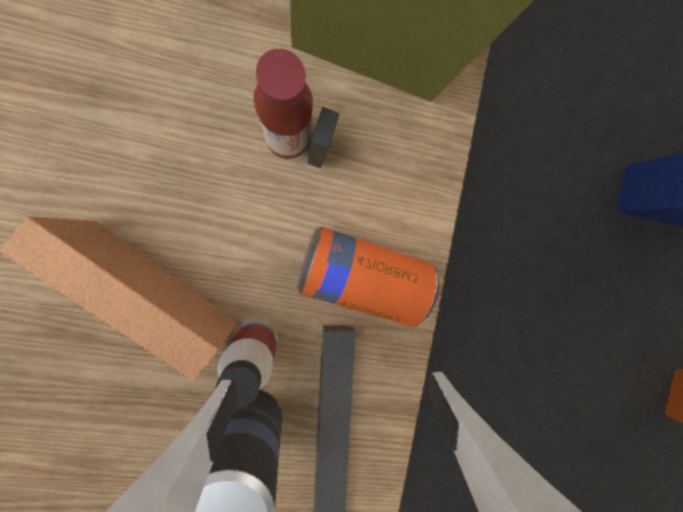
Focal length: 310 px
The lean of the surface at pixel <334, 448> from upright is 90 deg.
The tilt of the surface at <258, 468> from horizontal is 90 deg.
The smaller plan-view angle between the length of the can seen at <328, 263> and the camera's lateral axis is 18 deg.
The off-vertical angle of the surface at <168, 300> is 0 deg.
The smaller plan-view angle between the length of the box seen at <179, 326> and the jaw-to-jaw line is 40 deg.
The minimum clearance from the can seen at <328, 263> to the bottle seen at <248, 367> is 4.8 centimeters.
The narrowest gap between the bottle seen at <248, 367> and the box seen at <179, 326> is 0.5 centimeters.
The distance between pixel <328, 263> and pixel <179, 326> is 12.5 centimeters.
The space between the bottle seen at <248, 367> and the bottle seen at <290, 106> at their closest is 16.5 centimeters.
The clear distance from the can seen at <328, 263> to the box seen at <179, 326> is 7.2 centimeters.
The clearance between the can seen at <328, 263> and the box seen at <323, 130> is 5.9 centimeters.
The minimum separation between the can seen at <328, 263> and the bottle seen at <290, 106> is 7.3 centimeters.
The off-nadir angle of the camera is 9 deg.
